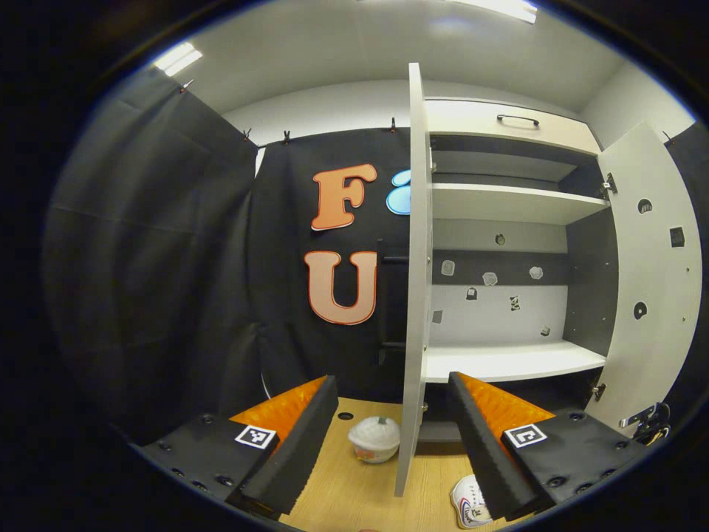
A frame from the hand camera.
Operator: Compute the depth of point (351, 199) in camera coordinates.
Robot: Its depth is about 34.7 inches.
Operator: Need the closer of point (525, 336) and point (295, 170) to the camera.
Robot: It looks like point (525, 336) is nearer.
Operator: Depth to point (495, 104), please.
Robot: Looks like 15.2 inches.
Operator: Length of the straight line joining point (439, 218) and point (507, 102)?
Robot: I'd say 18.1 inches.
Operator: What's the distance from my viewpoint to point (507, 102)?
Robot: The depth is 14.9 inches.
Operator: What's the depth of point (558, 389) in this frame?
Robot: I'd estimate 17.4 inches.
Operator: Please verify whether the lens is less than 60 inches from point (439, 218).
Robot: yes
